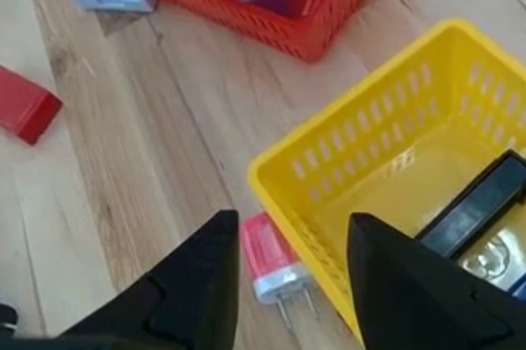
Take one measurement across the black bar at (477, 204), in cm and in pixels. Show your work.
Real size ~ 1.7 cm
Endpoints: (463, 190), (494, 222)
Apparent size = sqrt((494 - 463)**2 + (222 - 190)**2) = 45 px
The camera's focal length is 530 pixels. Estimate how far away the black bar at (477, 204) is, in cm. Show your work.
Distance = focal length * real size / apparent size = 530 * 1.7 / 45 = 20.0 cm
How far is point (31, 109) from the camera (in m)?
0.332
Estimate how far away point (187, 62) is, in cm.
33.1
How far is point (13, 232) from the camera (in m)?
0.317
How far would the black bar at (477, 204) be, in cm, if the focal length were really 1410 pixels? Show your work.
Distance = focal length * real size / apparent size = 1410 * 1.7 / 45 = 53.3 cm
